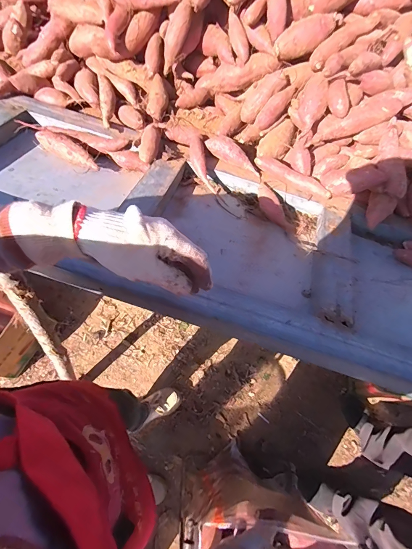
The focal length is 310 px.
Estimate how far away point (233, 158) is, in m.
0.630
